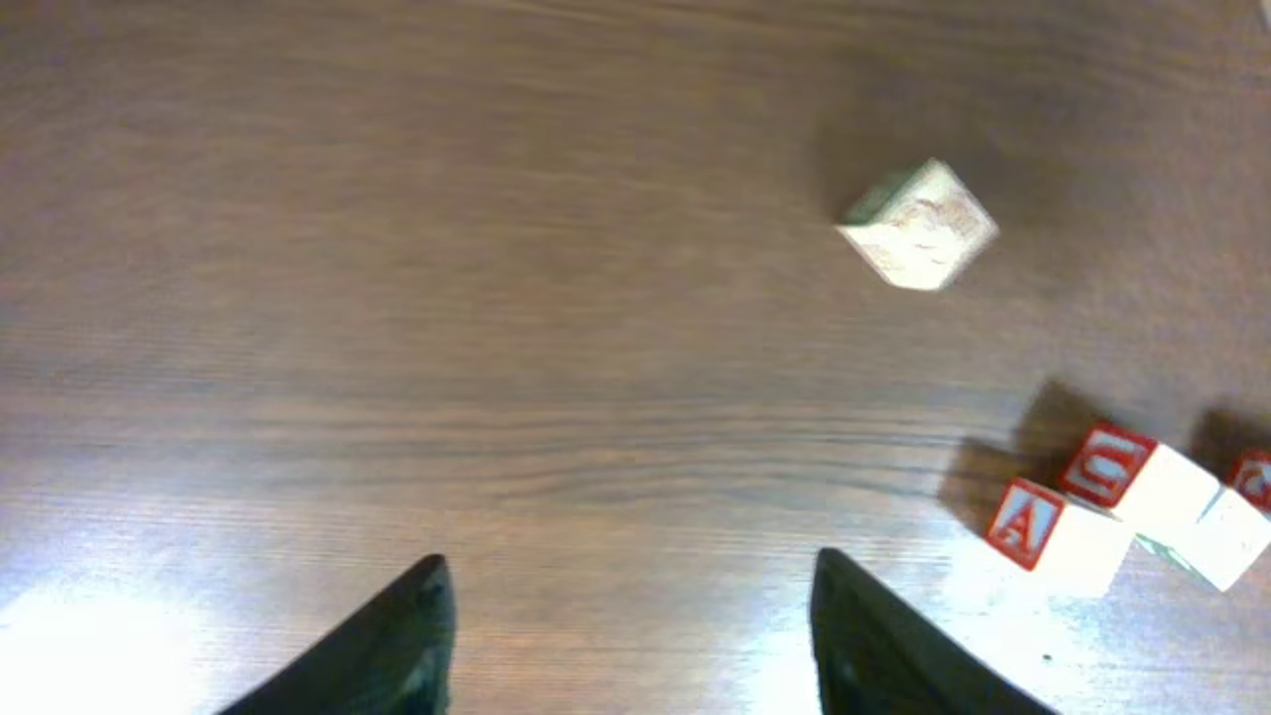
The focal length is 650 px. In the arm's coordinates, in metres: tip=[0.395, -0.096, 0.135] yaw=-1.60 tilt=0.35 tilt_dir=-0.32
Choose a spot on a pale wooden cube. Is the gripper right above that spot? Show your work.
Pale wooden cube: at (1216, 547)
Spot straight below the gripper: (593, 401)
Gap right in the image ≈ 0.233 m
Gap up in the image ≈ -0.052 m
Image right, in the arm's axes = (cos(yaw), sin(yaw)) = (cos(-1.60), sin(-1.60)) = (-0.029, -1.000)
Image up, in the arm's axes = (-sin(yaw), cos(yaw)) = (1.000, -0.029)
Move = gap right × image right + gap up × image up = 0.233 × (-0.029, -1.000) + (-0.052) × (1.000, -0.029) = (-0.059, -0.231) m
New position = tip + move = (0.395, -0.096) + (-0.059, -0.231) = (0.336, -0.327) m
Length of the move = √((-0.059)² + (-0.231)²) = 0.238 m
Lined up (within 0.02 m)? 0.238 ≥ 0.02, so no
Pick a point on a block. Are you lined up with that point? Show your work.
Block: at (920, 227)
Spot straight below the gripper: (593, 401)
Gap right in the image ≈ 0.103 m
Gap up in the image ≈ 0.062 m
Image right, in the arm's axes = (cos(yaw), sin(yaw)) = (cos(-1.60), sin(-1.60)) = (-0.029, -1.000)
Image up, in the arm's axes = (-sin(yaw), cos(yaw)) = (1.000, -0.029)
Move = gap right × image right + gap up × image up = 0.103 × (-0.029, -1.000) + 0.062 × (1.000, -0.029) = (0.059, -0.105) m
New position = tip + move = (0.395, -0.096) + (0.059, -0.105) = (0.454, -0.201) m
Length of the move = √(0.059² + (-0.105)²) = 0.120 m
Lined up (within 0.02 m)? 0.120 ≥ 0.02, so no
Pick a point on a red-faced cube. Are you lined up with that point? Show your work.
Red-faced cube: at (1127, 475)
Spot straight below the gripper: (593, 401)
Gap right in the image ≈ 0.197 m
Gap up in the image ≈ -0.025 m
Image right, in the arm's axes = (cos(yaw), sin(yaw)) = (cos(-1.60), sin(-1.60)) = (-0.029, -1.000)
Image up, in the arm's axes = (-sin(yaw), cos(yaw)) = (1.000, -0.029)
Move = gap right × image right + gap up × image up = 0.197 × (-0.029, -1.000) + (-0.025) × (1.000, -0.029) = (-0.031, -0.196) m
New position = tip + move = (0.395, -0.096) + (-0.031, -0.196) = (0.364, -0.292) m
Length of the move = √((-0.031)² + (-0.196)²) = 0.198 m
Lined up (within 0.02 m)? 0.198 ≥ 0.02, so no
